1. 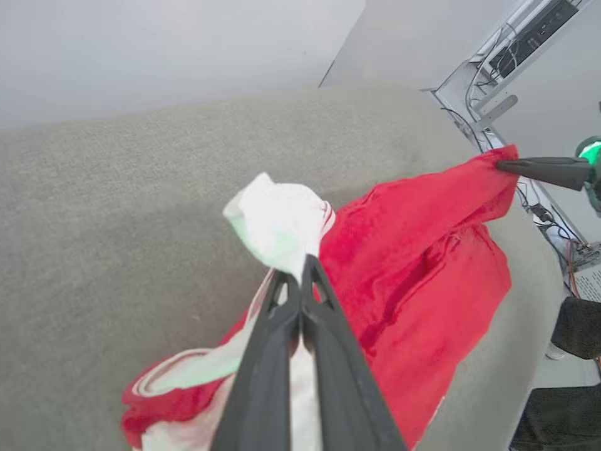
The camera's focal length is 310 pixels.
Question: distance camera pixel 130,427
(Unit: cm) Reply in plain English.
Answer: The distance from the camera to pixel 130,427 comes out to 18.3 cm.

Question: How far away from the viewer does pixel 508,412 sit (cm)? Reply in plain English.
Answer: From the lens, pixel 508,412 is about 34.7 cm away.

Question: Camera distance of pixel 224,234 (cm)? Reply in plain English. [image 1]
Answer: The camera is separated from pixel 224,234 by 28.3 cm.

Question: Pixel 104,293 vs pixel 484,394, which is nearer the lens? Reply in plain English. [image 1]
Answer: Of pixel 104,293 and pixel 484,394, the lower depth value goes to pixel 104,293.

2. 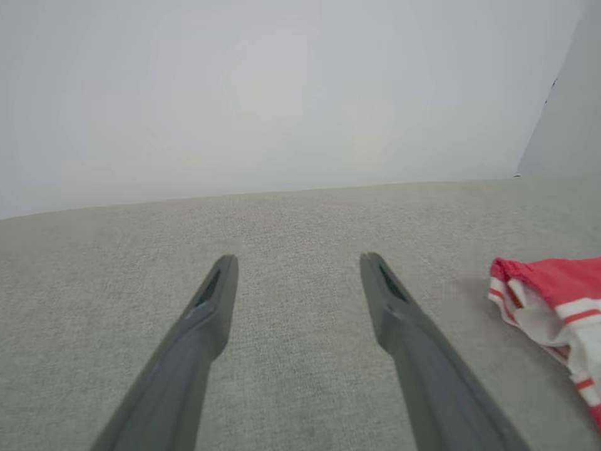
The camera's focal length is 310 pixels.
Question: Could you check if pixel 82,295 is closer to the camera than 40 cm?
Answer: yep

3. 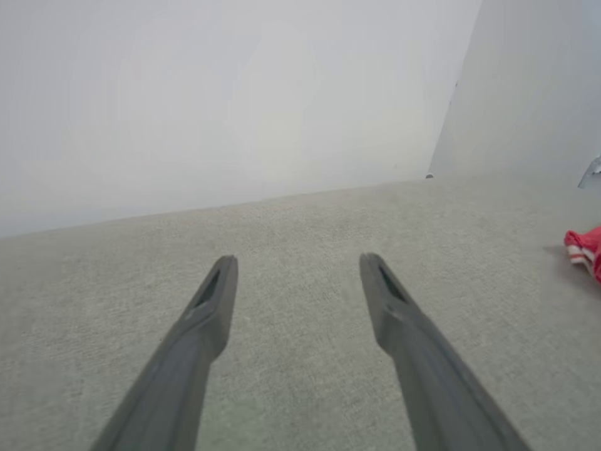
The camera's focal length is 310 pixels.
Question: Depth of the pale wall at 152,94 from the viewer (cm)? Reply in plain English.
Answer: The pale wall at 152,94 is at a depth of 41.0 cm.

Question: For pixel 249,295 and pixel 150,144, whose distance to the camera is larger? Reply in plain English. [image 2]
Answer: Of pixel 249,295 and pixel 150,144, the more distant from the viewpoint is pixel 150,144.

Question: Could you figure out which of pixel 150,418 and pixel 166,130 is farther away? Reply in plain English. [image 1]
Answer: For pixel 150,418 versus pixel 166,130, the deeper object is pixel 166,130.

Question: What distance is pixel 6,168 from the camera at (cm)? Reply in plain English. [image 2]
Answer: The image puts pixel 6,168 at a depth of 46.1 cm.

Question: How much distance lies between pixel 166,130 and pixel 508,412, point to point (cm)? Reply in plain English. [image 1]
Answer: distance from pixel 166,130 to pixel 508,412 is roughly 49.2 cm

